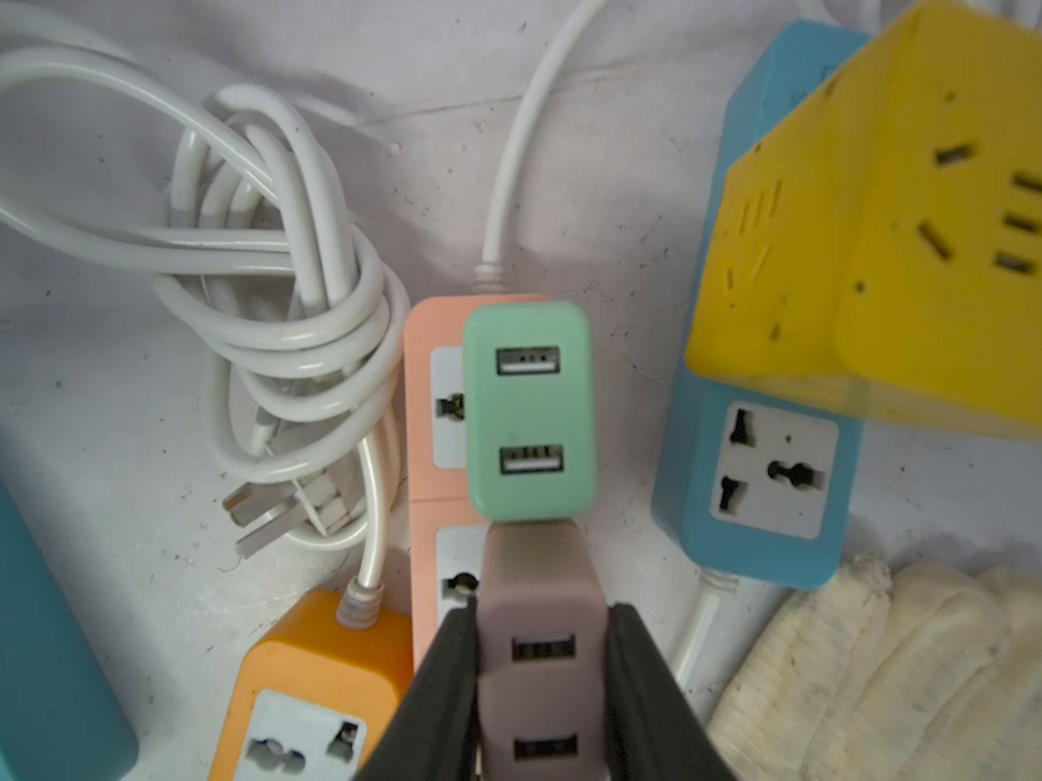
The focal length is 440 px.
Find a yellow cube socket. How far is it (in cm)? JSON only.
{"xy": [937, 222], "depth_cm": 7.0}
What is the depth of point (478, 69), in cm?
16.4
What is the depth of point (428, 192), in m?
0.163
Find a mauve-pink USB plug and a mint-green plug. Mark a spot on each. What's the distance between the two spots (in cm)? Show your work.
Mauve-pink USB plug: at (539, 649), depth: about 8.5 cm
Mint-green plug: at (531, 407), depth: about 8.5 cm
Gap in the image plane: about 4.4 cm
Depth gap = 8.5 - 8.5 = 0.0 cm
Distance = sqrt(gap in the image plane^2 + depth gap^2) = sqrt(4.4^2 + 0.0^2) = 4.4 cm
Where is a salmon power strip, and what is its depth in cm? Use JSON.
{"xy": [428, 325], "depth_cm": 13.0}
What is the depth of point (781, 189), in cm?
9.6
